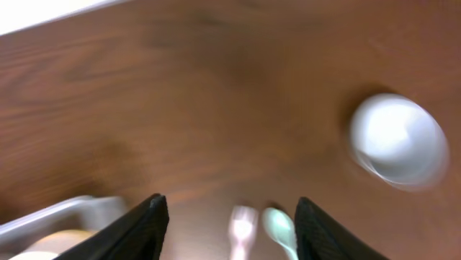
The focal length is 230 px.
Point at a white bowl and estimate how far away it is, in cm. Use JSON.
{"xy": [398, 141], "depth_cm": 36.5}
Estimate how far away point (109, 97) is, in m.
0.362
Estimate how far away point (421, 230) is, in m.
0.349
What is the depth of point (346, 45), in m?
0.391
